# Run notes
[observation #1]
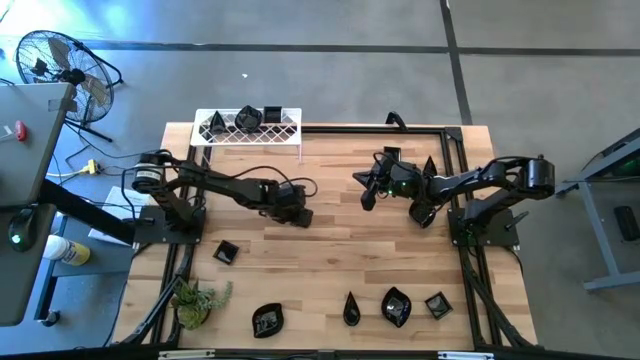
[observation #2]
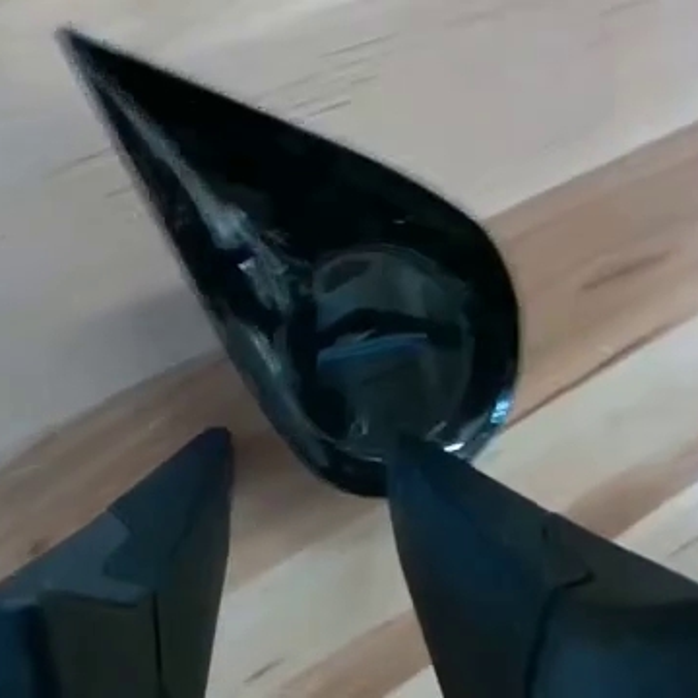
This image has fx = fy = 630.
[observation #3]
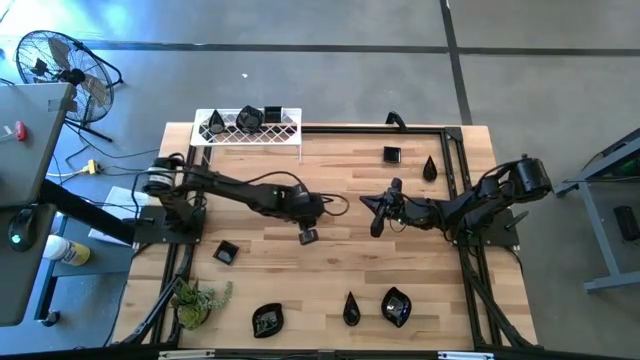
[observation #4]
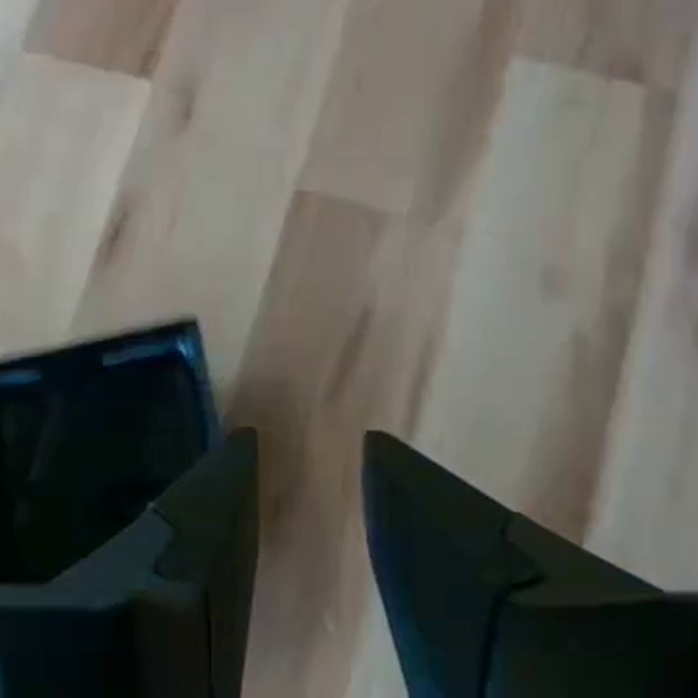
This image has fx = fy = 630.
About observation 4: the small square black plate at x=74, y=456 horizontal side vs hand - left
